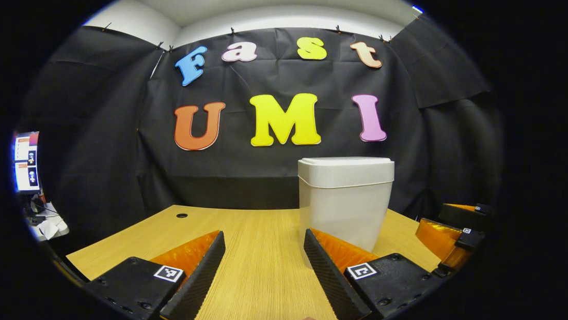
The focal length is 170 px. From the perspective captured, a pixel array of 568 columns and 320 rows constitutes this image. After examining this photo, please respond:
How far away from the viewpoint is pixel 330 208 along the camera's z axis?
0.282 meters

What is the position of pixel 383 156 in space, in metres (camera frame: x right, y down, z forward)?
(0.535, -0.026, 0.765)

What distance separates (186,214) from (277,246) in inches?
17.38

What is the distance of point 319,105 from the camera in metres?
0.811

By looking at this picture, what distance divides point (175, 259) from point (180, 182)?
77.5 centimetres

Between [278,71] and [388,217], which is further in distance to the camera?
[278,71]

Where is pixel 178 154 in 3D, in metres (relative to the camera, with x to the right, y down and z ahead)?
(-0.533, -0.034, 0.714)

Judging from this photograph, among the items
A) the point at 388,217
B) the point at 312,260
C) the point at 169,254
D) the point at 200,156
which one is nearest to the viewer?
the point at 169,254

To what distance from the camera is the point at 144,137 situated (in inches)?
26.32

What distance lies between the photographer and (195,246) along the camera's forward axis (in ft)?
0.322

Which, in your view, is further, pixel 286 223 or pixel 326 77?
pixel 326 77

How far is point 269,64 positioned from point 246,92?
256mm

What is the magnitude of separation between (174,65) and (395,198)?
161.7 cm

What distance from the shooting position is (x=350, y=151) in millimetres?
782

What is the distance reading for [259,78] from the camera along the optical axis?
0.801 m

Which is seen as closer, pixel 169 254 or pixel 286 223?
pixel 169 254

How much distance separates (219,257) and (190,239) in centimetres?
41.9

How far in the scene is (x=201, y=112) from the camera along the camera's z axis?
2.463ft

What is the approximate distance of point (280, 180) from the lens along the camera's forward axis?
2.524ft

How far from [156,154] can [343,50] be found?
4.454 ft

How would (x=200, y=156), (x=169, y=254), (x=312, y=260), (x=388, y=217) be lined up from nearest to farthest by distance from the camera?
(x=169, y=254) < (x=312, y=260) < (x=388, y=217) < (x=200, y=156)

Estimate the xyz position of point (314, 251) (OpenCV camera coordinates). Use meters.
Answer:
(0.027, 0.083, 0.114)

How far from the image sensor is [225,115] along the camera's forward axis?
77.2 centimetres
